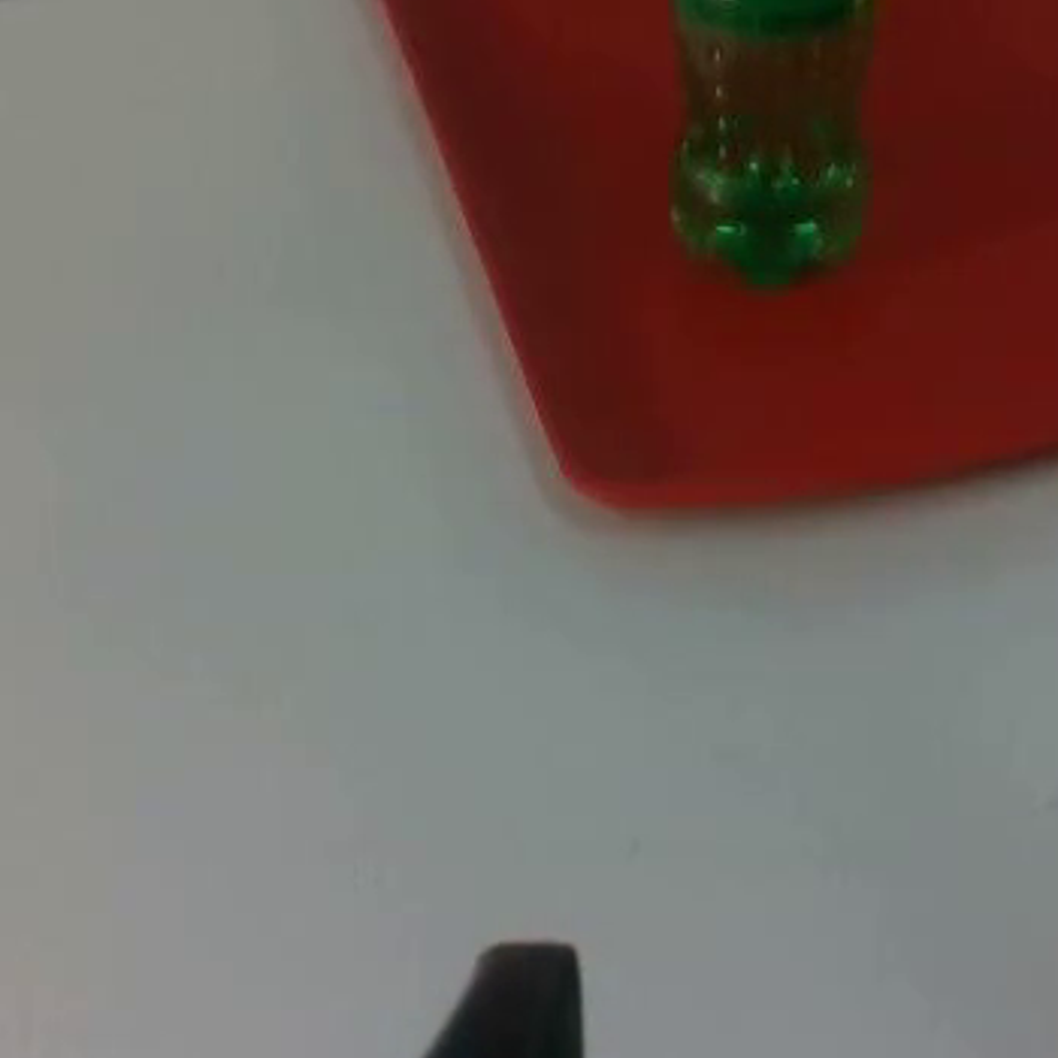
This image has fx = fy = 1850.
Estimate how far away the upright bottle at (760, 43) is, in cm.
52.4
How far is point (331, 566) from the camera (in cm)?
52.4
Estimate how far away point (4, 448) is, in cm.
55.9
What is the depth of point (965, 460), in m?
0.52
